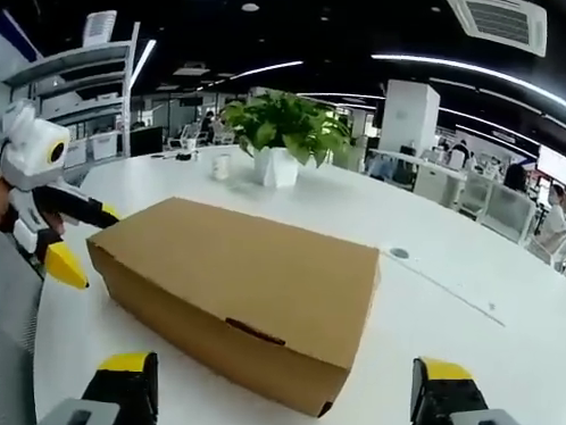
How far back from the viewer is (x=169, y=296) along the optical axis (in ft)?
0.506

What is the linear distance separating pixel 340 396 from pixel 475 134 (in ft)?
24.155

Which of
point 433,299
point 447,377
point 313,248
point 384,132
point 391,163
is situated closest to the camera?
point 447,377

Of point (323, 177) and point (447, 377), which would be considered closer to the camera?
point (447, 377)

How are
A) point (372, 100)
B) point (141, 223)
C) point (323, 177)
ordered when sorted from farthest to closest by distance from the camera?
point (372, 100) > point (323, 177) > point (141, 223)

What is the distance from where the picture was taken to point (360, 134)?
591.6 centimetres

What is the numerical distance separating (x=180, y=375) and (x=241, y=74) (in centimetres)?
690.2

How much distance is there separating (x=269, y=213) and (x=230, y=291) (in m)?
0.391

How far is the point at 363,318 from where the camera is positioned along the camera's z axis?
14.2cm

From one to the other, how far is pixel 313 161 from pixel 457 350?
1127mm

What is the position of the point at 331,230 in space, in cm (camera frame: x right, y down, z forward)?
(10.0, 3.6, 48.8)

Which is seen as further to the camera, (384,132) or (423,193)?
(384,132)

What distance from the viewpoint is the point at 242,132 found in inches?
28.42

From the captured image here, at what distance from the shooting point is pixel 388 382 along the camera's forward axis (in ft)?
0.568

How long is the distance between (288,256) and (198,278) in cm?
8.1

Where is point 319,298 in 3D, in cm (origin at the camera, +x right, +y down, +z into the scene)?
(2.6, 6.0, 16.0)

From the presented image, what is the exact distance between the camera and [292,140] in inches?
24.64

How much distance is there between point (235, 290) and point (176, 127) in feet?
23.052

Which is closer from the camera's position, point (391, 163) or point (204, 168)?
point (204, 168)

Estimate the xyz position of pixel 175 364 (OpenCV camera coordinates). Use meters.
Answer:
(-0.104, 0.140, 0.178)

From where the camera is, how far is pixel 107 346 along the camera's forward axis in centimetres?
17.5

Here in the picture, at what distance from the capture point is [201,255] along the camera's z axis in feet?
0.656

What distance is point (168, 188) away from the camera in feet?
2.275
